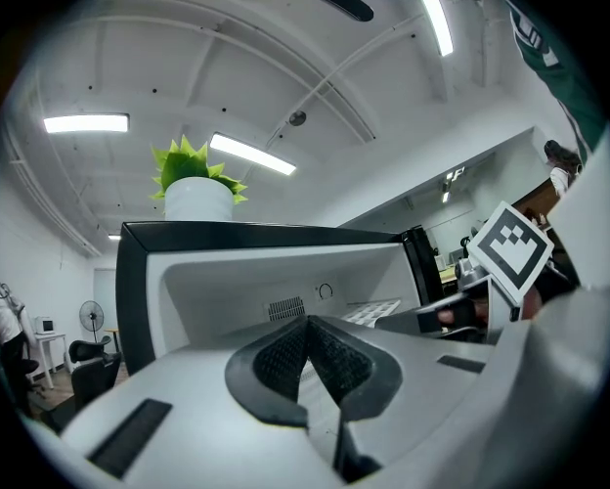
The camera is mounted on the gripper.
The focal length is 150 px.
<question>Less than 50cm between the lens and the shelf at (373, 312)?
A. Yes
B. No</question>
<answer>A</answer>
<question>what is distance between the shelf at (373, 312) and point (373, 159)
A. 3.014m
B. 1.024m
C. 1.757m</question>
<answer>A</answer>
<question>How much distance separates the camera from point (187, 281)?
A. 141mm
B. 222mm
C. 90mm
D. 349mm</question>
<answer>C</answer>
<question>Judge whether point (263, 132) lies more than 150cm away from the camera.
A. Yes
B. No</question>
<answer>A</answer>
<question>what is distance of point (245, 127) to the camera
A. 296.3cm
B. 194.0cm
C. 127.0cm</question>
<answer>B</answer>
